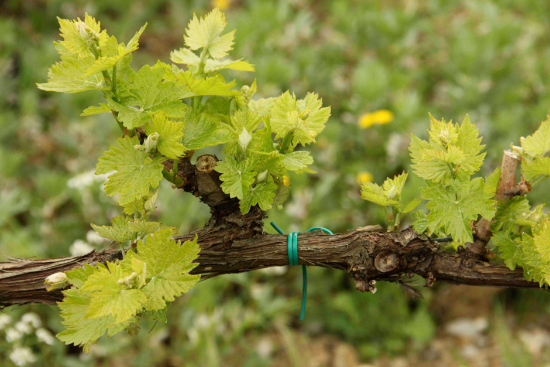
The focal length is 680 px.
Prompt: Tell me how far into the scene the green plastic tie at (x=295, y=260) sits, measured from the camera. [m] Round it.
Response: Around 0.52 m.

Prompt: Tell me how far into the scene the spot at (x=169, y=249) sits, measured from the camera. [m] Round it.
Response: Around 0.46 m.

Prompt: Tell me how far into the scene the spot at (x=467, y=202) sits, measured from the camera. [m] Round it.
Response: Around 0.48 m.

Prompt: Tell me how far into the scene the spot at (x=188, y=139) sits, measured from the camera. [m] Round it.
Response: Around 0.48 m.

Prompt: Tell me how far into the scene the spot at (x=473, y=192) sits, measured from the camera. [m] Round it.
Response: Around 0.48 m.

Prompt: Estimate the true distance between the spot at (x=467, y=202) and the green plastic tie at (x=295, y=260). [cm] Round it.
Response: roughly 13 cm

